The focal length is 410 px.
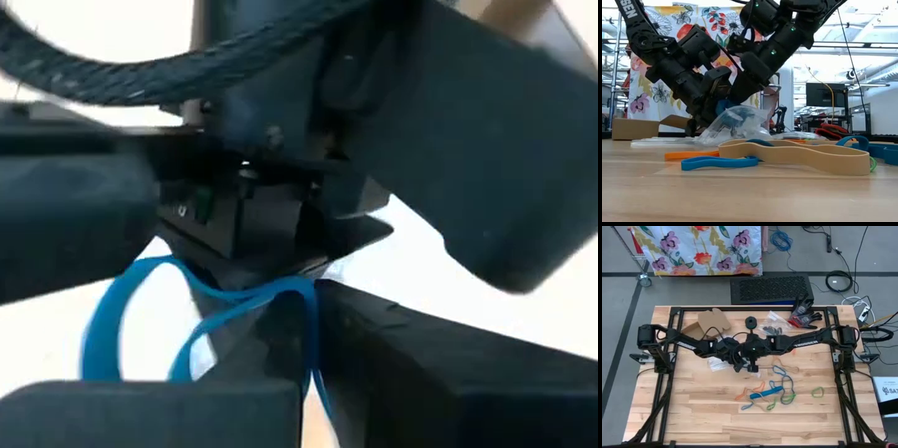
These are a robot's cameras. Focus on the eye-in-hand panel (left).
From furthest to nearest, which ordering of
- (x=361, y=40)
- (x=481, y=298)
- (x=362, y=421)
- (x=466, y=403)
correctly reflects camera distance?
(x=481, y=298), (x=361, y=40), (x=362, y=421), (x=466, y=403)

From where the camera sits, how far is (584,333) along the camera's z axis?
214 millimetres

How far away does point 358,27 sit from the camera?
0.282 ft

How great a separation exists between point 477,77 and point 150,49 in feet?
0.74

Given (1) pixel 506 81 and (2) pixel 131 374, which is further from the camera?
(2) pixel 131 374

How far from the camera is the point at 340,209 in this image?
112mm

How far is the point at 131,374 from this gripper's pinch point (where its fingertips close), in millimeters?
109

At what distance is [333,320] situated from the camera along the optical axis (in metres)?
0.08

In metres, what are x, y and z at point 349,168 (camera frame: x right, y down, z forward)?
(0.012, -0.014, 0.102)

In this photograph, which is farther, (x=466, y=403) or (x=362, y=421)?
(x=362, y=421)

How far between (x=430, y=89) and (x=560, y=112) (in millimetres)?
24

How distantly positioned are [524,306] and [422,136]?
16.5 cm

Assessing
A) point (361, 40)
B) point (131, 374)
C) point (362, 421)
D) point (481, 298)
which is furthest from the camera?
point (481, 298)

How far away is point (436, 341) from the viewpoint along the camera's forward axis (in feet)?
0.20

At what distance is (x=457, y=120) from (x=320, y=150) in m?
0.03

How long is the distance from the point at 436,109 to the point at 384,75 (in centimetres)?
1.4

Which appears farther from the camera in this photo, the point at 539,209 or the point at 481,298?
the point at 481,298

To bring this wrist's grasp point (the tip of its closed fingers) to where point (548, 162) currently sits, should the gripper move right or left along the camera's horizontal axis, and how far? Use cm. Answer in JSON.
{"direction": "right", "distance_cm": 4.5}

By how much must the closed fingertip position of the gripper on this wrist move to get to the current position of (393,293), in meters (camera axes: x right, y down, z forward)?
(0.045, 0.015, 0.096)

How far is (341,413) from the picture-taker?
0.08 meters

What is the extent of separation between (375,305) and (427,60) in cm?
5.2

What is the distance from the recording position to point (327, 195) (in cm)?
11.1

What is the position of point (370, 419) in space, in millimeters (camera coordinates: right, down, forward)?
(11, 30, 62)

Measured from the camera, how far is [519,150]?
0.265 ft

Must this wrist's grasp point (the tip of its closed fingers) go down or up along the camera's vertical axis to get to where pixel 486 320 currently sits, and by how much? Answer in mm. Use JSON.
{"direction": "down", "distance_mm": 29}

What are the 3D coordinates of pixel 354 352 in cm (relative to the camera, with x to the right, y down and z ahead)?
(0.9, 2.2, 7.1)

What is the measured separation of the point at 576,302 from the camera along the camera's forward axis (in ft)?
0.72
